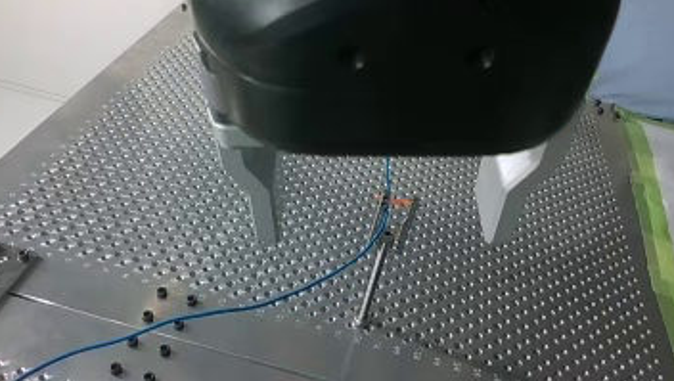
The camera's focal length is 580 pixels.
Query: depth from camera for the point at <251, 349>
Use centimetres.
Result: Approximately 53.9 cm
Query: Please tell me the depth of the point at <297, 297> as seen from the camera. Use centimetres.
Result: Approximately 59.6 cm
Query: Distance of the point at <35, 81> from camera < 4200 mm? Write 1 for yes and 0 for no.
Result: 1
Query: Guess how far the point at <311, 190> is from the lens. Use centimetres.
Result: Approximately 73.2 cm
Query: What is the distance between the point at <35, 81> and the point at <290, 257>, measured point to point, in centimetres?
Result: Approximately 162.7 cm
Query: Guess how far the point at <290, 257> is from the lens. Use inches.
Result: Approximately 25.1 in
